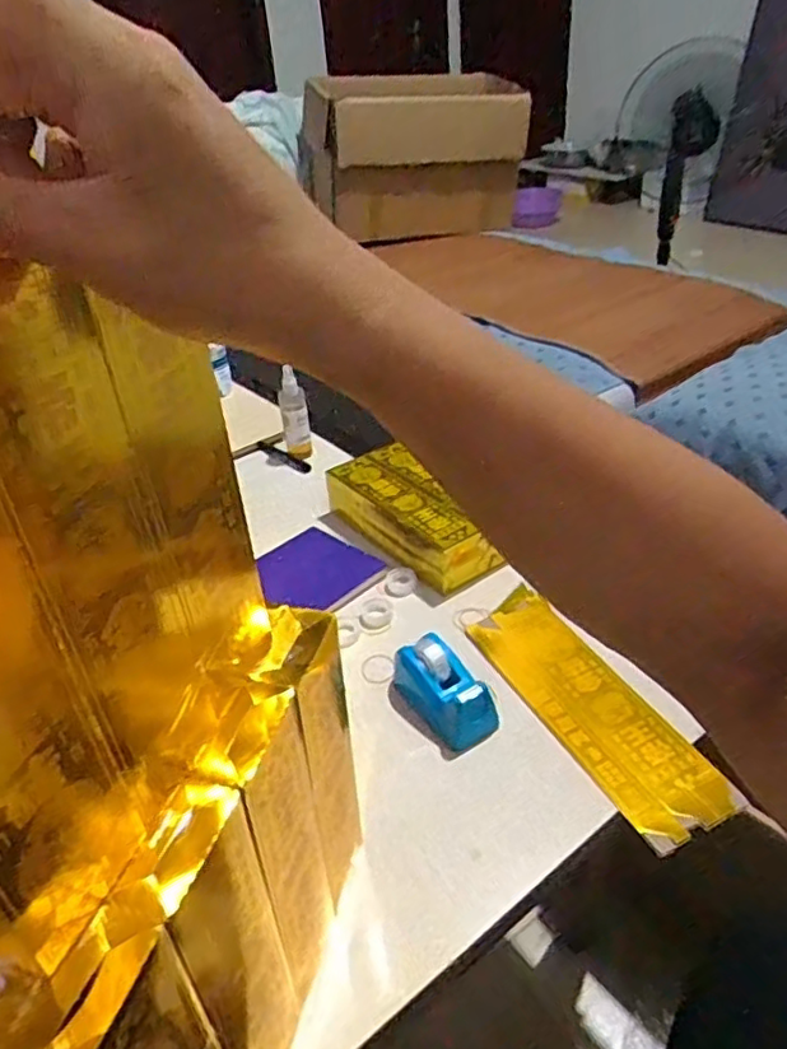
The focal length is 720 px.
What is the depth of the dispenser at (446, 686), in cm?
70.3
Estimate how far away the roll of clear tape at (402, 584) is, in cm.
87.9
